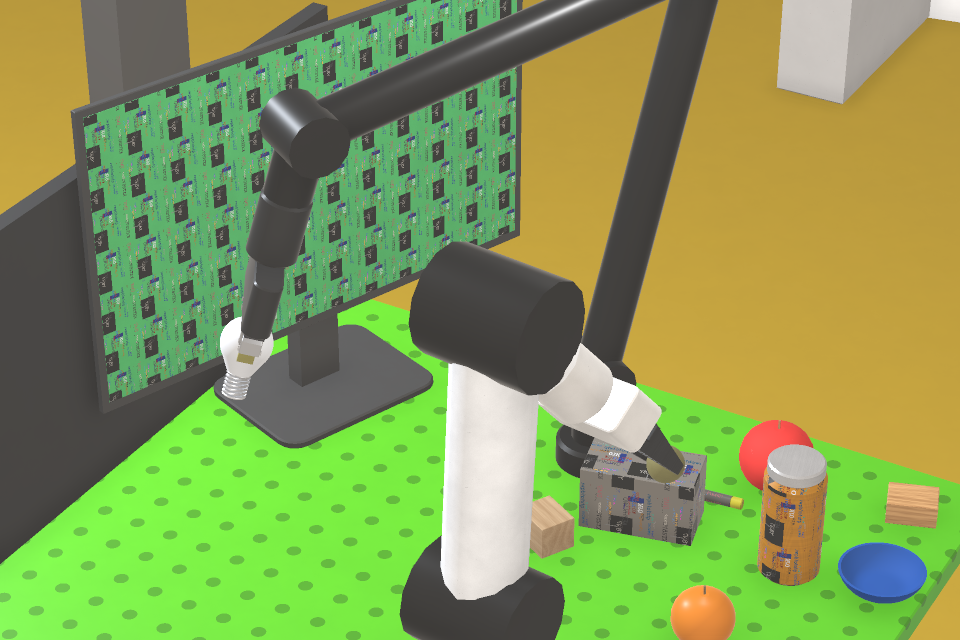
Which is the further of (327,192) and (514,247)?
(514,247)

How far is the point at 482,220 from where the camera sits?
3.022 meters

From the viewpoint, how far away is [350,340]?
9.970 ft

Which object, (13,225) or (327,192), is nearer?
(13,225)

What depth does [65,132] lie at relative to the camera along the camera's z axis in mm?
5132

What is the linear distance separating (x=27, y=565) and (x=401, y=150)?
0.631 m

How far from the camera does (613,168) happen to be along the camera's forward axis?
5008mm

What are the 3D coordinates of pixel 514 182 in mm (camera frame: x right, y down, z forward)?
(41, -165, 3030)

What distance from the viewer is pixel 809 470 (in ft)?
8.494

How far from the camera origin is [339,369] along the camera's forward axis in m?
2.986

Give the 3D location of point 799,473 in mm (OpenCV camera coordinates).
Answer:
(327, 157, 2585)

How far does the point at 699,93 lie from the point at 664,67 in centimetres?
269.4

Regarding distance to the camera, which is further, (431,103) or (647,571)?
(647,571)

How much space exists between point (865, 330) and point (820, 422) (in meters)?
0.309

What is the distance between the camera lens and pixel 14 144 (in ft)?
16.695

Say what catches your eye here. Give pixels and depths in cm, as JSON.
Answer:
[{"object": "block", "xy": [550, 528], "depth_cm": 268.1}]

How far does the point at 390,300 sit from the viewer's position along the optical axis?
15.063ft

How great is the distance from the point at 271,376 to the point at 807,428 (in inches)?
59.46
